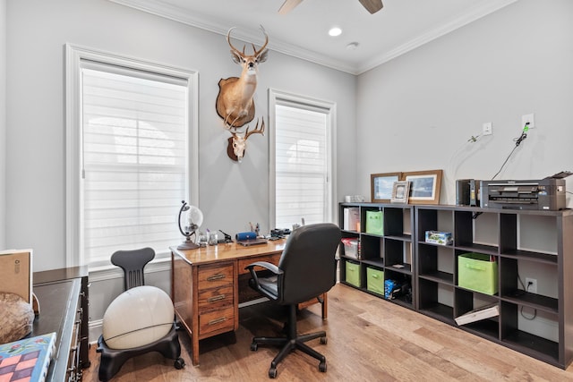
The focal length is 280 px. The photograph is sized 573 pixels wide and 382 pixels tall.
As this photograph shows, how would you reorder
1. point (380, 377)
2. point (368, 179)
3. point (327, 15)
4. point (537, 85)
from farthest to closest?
point (368, 179) > point (327, 15) > point (537, 85) > point (380, 377)

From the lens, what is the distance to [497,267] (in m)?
2.35

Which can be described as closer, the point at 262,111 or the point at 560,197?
the point at 560,197

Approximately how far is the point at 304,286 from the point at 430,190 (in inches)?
73.8

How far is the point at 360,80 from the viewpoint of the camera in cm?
394

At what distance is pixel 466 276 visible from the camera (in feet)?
8.20

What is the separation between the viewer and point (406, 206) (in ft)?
9.61

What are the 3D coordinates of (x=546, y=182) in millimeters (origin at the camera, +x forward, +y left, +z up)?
(2021, -1852, 64)

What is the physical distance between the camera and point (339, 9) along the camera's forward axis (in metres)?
2.65

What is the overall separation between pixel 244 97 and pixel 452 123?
212cm

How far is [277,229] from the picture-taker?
3105 millimetres

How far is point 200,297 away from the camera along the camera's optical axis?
206 centimetres

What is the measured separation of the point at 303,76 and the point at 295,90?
0.75ft

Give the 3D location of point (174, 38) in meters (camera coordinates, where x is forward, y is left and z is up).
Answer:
(2.63, 1.04, 1.41)

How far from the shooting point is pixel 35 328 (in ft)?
3.46

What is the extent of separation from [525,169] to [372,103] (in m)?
1.92

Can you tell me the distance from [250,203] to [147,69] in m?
1.57

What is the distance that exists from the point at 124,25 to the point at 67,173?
1320 mm

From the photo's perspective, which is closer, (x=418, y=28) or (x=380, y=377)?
(x=380, y=377)

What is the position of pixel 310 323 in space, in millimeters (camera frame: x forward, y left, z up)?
(2664, -223, -1243)

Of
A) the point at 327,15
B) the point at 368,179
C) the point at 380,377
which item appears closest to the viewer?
the point at 380,377

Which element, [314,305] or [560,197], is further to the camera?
[314,305]

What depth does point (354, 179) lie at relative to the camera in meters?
3.94
